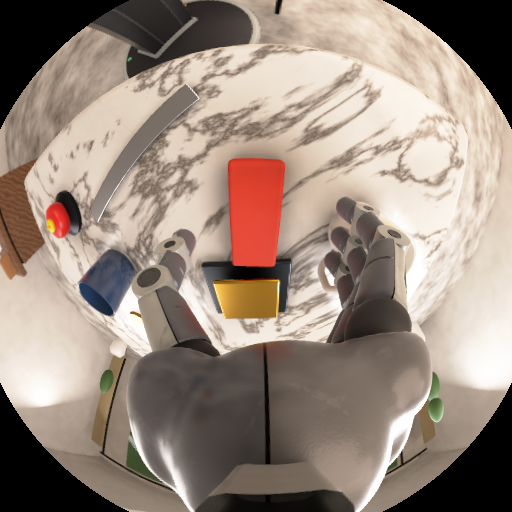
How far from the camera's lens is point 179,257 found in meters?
0.12

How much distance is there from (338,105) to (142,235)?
1.075 feet

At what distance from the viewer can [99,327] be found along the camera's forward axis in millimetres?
2262

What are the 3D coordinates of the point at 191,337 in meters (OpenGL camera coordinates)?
(-0.028, -0.036, -0.066)

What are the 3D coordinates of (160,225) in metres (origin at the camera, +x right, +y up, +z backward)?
(-0.141, 0.045, -0.224)

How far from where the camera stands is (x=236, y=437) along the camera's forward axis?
1.5 centimetres

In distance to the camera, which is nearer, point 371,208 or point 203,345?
point 203,345

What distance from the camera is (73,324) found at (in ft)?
5.91

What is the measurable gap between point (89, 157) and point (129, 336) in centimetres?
63.2

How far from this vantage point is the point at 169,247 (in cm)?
12.5

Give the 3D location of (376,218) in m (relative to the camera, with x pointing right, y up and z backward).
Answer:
(0.080, 0.025, -0.093)

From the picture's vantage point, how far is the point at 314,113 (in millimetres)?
138

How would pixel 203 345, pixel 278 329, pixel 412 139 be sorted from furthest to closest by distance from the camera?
pixel 278 329 → pixel 412 139 → pixel 203 345

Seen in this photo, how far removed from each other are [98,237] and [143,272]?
0.886 feet

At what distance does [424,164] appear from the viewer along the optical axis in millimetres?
148

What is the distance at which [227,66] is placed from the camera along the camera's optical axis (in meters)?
0.10

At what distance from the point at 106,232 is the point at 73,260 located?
21.9 centimetres

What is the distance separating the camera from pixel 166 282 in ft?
0.31

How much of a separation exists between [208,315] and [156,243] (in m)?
0.20

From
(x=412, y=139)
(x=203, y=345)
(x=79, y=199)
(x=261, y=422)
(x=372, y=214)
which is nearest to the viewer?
(x=261, y=422)

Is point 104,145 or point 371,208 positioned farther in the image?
point 104,145

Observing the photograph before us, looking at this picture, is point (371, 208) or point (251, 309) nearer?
point (371, 208)

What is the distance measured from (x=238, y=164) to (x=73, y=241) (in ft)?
1.36
